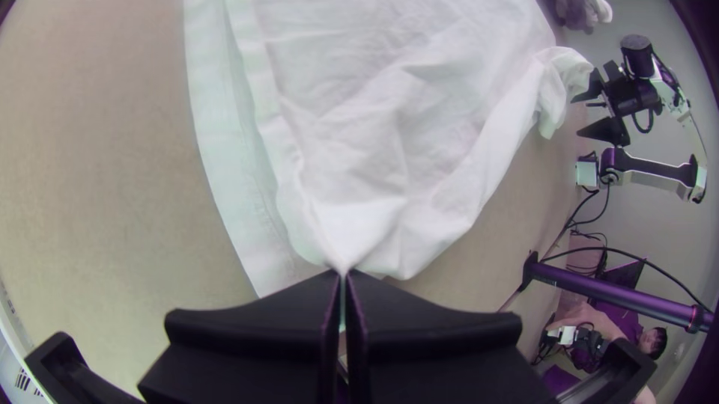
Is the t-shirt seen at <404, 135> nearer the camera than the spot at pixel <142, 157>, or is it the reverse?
the spot at pixel <142, 157>
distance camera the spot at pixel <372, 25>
about 16.7 cm
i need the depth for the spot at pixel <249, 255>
about 15.5 cm
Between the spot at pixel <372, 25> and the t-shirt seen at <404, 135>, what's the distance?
about 9.6 cm
